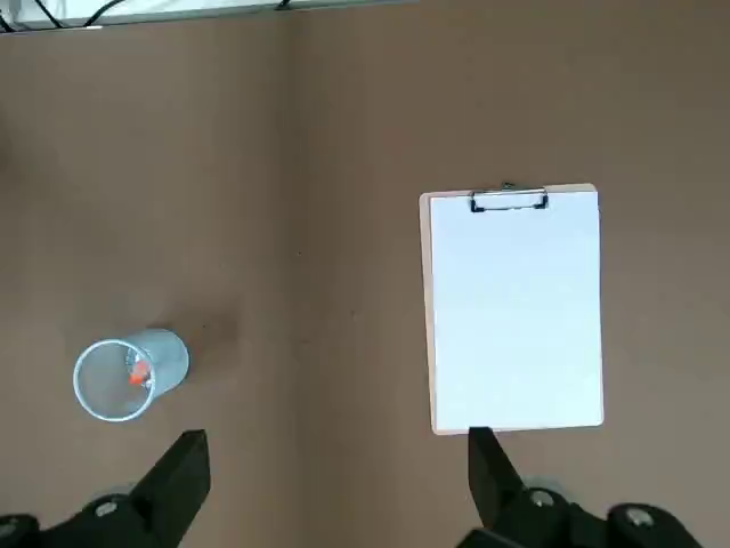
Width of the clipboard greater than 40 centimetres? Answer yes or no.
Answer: No.
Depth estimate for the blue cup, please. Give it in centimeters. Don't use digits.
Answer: Fifty-three centimetres.
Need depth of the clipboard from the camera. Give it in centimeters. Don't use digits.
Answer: Fifty-six centimetres.
